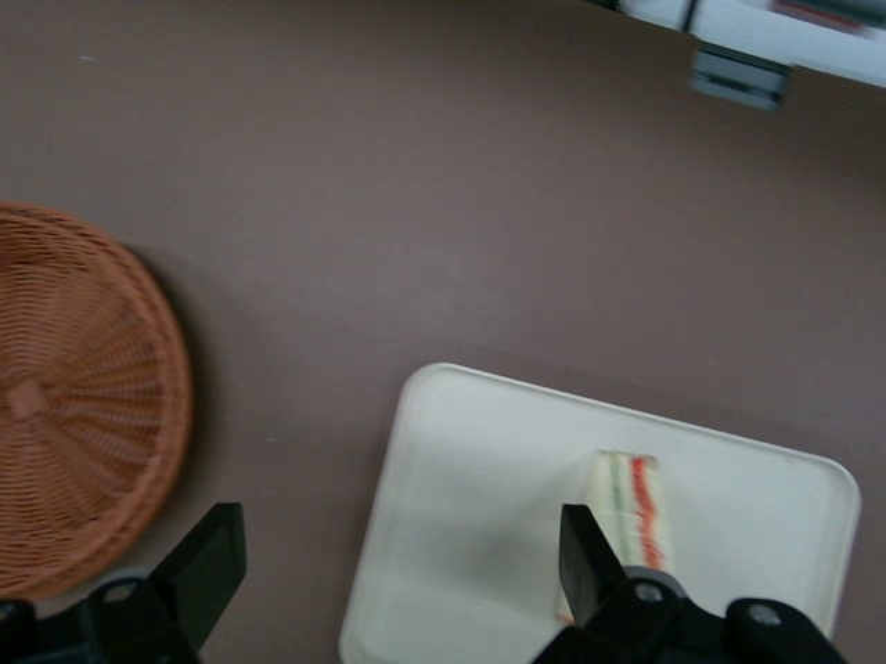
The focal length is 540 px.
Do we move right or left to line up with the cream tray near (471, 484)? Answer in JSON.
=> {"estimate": "right"}
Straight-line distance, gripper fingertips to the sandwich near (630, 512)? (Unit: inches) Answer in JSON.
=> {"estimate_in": 7.5}
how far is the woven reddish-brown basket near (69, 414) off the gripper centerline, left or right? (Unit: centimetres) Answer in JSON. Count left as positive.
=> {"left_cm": 28.8}
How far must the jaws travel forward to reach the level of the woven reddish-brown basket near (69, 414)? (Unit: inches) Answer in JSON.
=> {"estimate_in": 10.2}
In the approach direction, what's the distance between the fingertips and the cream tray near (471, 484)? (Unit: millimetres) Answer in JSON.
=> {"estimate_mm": 257}
